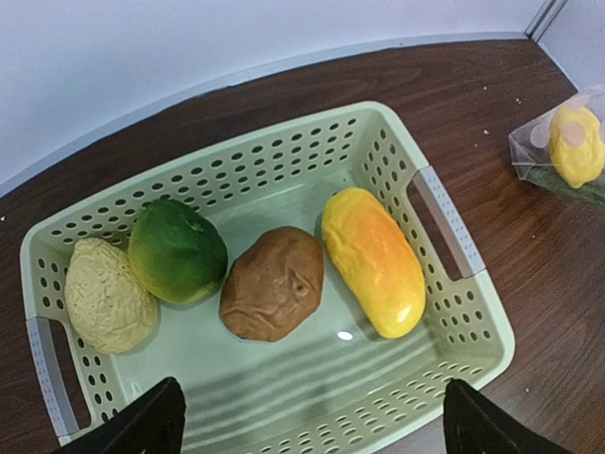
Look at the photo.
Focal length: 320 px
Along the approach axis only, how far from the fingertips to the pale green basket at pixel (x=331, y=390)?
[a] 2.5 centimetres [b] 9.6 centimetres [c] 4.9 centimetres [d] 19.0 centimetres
[b]

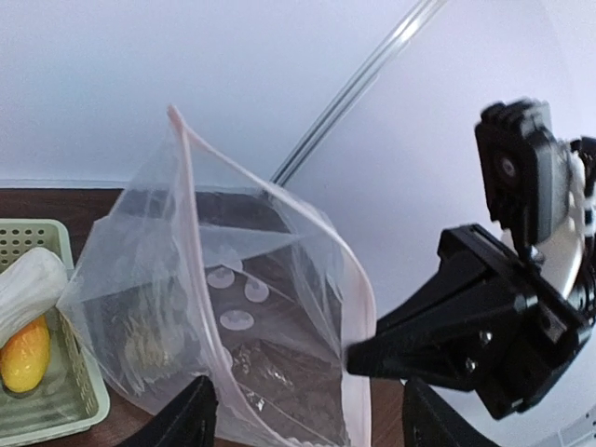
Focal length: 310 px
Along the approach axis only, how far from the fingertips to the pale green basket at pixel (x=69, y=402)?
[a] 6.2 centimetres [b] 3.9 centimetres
[a]

